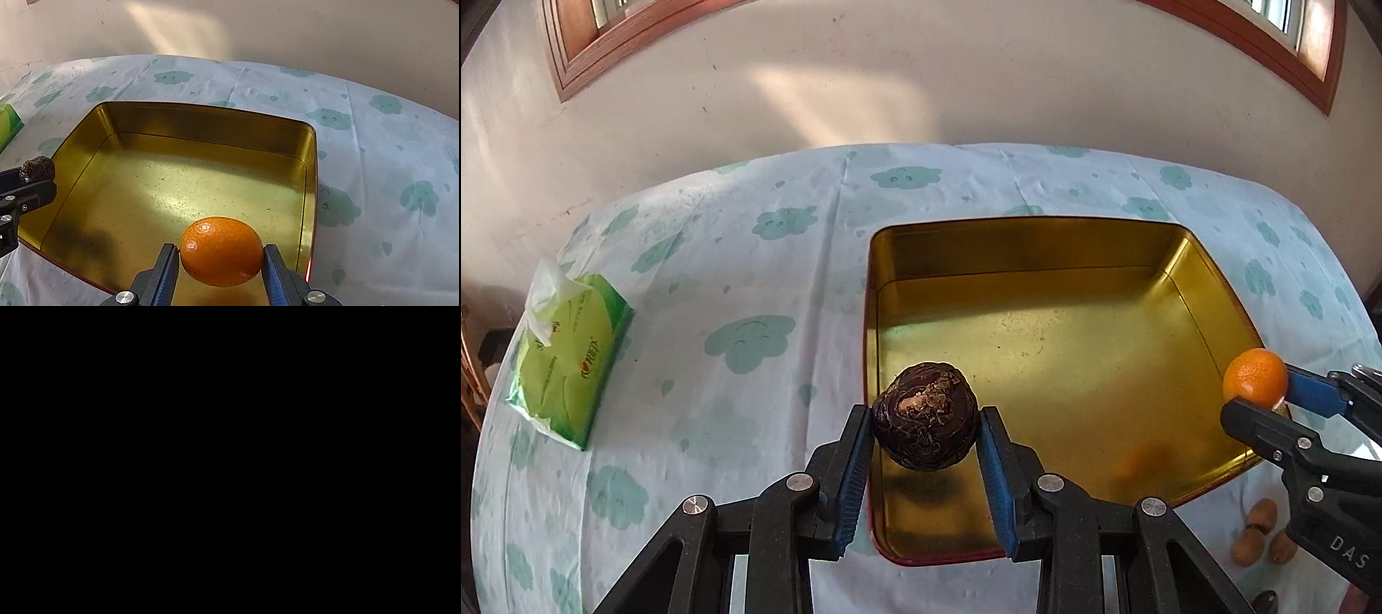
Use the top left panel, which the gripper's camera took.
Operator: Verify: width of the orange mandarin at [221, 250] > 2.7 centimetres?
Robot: yep
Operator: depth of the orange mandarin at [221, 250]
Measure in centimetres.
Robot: Its depth is about 10.1 centimetres.
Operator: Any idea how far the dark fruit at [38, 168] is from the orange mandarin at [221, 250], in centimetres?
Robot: approx 15.5 centimetres
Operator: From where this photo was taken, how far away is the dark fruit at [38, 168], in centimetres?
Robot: The dark fruit at [38, 168] sits about 15.2 centimetres away.
